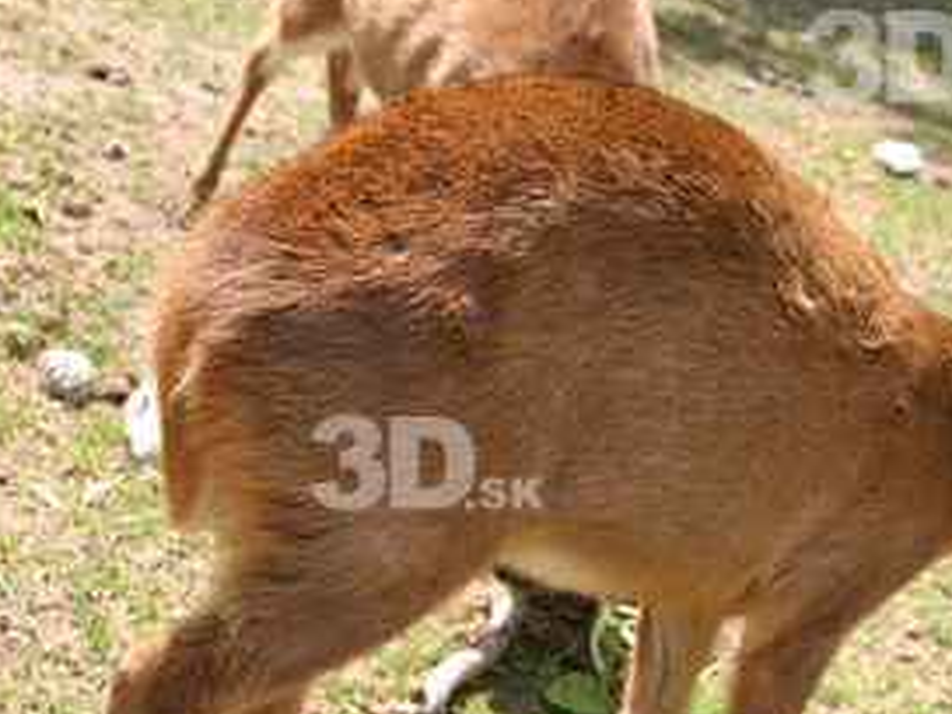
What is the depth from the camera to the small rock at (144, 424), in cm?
466.8
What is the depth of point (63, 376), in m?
4.79
